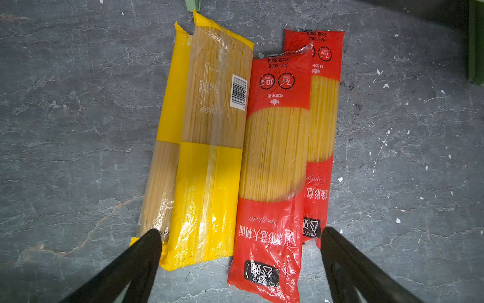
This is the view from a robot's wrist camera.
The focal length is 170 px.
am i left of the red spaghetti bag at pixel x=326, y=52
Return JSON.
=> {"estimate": true}
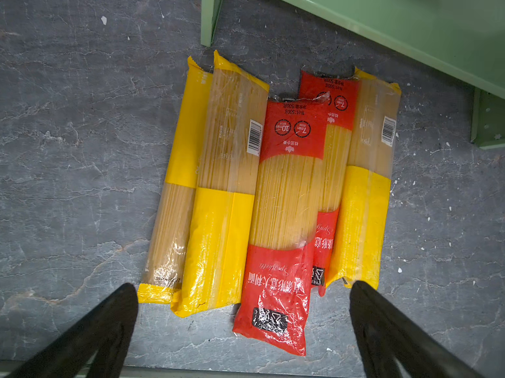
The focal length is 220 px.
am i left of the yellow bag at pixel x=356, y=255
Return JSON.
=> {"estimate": true}
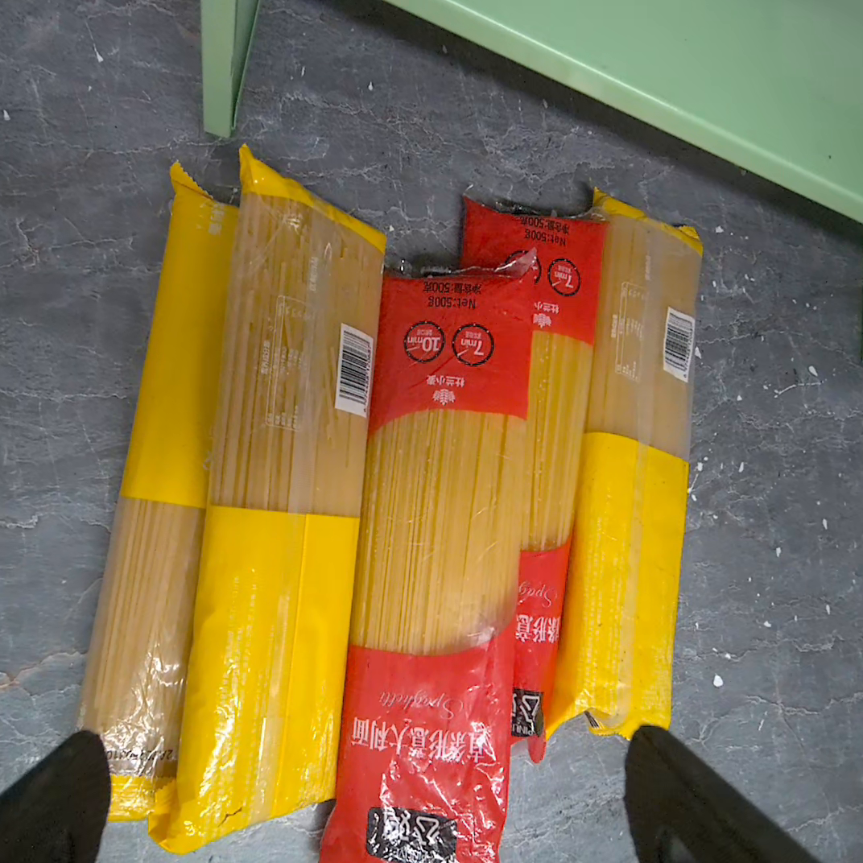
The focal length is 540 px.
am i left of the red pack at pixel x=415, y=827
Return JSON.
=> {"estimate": true}
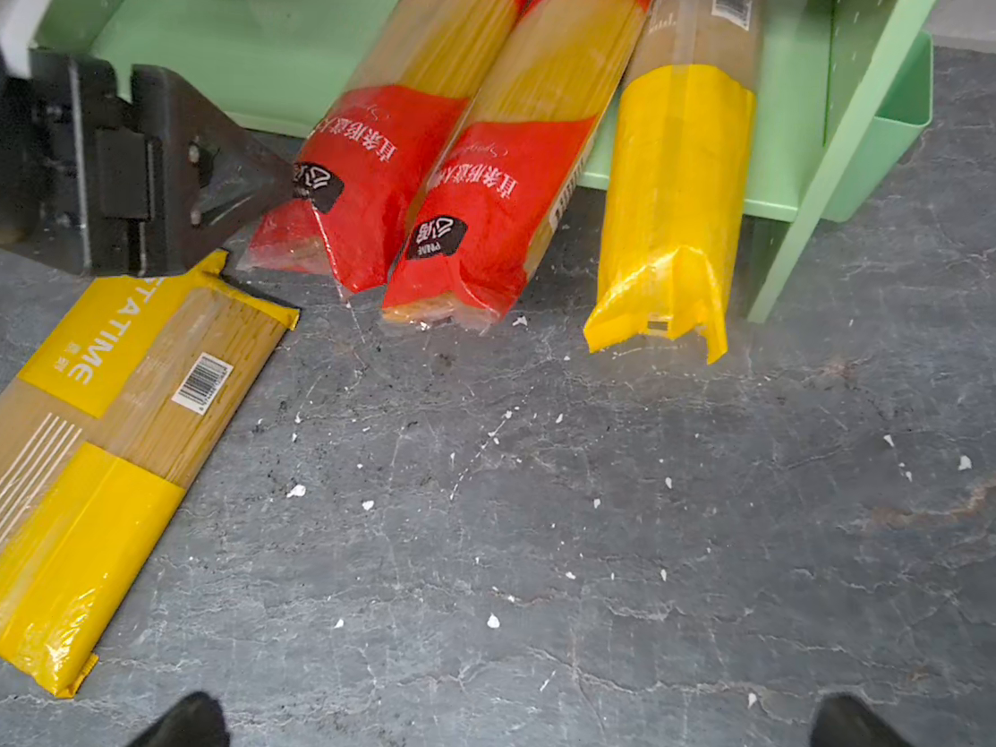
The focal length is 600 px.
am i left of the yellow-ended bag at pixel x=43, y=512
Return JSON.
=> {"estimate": false}
